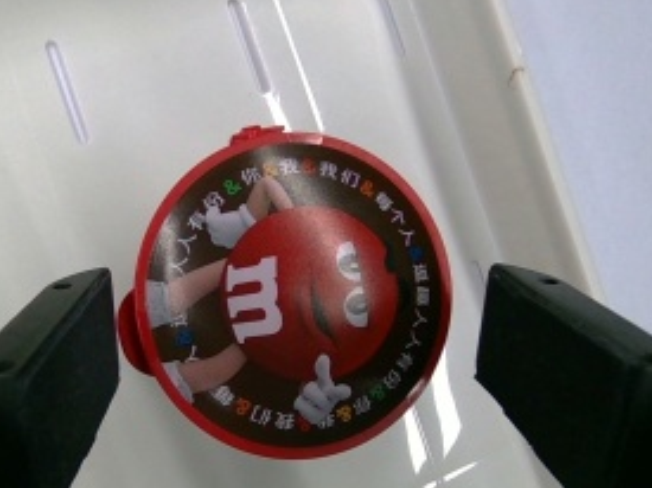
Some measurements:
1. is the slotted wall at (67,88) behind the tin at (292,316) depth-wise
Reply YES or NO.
YES.
